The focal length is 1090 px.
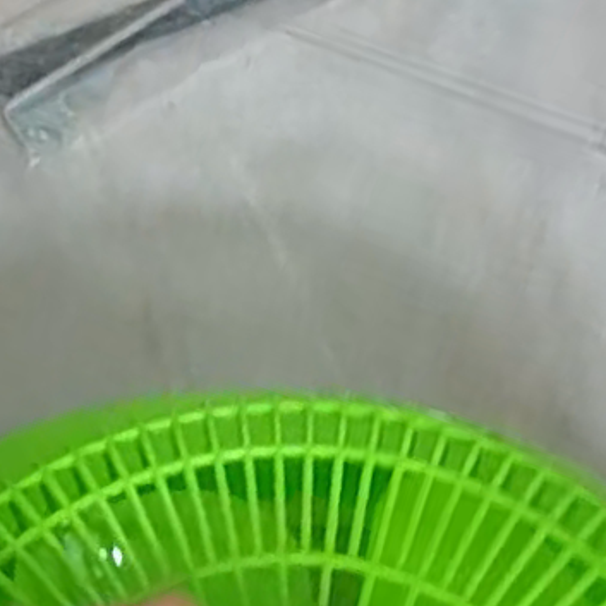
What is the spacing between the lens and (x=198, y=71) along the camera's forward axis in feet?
1.673

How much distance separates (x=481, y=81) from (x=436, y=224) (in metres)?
0.075

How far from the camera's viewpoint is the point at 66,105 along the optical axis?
0.497 metres

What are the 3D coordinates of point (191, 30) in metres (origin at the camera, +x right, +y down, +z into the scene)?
(-0.051, -0.125, 0.514)

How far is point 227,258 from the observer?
0.487 meters

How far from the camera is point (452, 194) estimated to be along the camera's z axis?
0.492m

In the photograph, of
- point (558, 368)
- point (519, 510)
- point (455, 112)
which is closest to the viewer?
point (519, 510)

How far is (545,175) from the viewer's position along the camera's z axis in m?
0.493

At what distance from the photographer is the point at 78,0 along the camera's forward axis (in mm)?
522

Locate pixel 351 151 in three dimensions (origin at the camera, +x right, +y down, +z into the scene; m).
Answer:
(0.022, -0.068, 0.502)

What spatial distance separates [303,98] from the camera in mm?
511

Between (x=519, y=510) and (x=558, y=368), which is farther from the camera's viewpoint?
(x=558, y=368)

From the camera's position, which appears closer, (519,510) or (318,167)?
(519,510)

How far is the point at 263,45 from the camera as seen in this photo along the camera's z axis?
20.36 inches

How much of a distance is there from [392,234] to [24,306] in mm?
163

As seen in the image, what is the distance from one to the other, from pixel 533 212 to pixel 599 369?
77mm

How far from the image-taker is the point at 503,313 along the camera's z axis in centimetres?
47.1

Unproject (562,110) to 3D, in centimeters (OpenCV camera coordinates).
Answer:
(11.7, -8.6, 50.6)

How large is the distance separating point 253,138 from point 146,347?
0.108 m

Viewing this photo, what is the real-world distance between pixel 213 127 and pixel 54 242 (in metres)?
0.089

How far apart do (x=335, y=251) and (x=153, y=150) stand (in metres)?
0.094

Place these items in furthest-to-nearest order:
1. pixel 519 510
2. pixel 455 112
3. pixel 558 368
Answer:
pixel 455 112 → pixel 558 368 → pixel 519 510
